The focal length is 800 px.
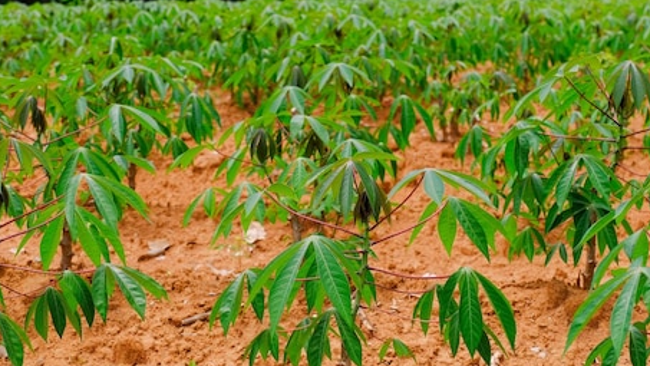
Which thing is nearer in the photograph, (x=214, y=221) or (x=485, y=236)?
(x=485, y=236)

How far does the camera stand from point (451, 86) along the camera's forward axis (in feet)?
15.6

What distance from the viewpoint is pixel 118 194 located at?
190cm

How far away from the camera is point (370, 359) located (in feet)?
8.85

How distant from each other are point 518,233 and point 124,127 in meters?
1.52

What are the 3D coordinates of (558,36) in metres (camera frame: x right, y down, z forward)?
(1.52, -0.95, 5.18)

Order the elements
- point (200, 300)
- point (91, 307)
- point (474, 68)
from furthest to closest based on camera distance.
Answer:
point (474, 68) > point (200, 300) > point (91, 307)

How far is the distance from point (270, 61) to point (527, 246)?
2.44 metres

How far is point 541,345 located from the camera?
9.02ft

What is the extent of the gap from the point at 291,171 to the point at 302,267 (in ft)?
2.54

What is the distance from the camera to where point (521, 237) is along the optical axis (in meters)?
2.79

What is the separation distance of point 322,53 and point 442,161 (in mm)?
1239

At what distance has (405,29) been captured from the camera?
5.01 m

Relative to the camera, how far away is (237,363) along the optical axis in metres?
2.66

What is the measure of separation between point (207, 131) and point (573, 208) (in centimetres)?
179

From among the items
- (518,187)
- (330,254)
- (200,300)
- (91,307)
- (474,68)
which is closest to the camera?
(330,254)

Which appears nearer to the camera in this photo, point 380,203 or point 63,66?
point 380,203

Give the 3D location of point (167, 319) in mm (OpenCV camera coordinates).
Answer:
(-582, 503, 2945)

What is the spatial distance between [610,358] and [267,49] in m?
3.61

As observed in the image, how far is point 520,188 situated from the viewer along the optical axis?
8.40 ft

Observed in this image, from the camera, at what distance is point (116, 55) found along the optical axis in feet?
12.3

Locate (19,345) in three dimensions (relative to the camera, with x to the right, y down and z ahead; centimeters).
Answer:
(-77, 41, 203)

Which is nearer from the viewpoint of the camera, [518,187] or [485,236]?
[485,236]
